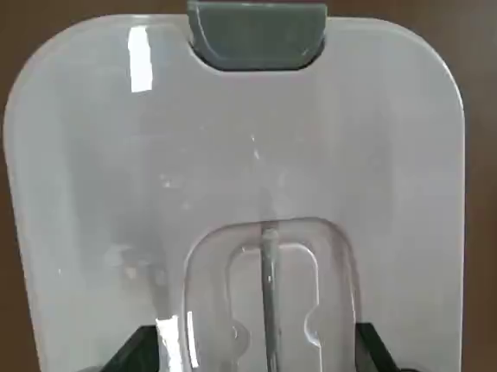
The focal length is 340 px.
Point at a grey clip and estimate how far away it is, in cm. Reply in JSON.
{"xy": [238, 36], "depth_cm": 15.3}
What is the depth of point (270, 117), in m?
0.162
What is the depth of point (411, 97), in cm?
17.5
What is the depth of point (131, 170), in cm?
15.4
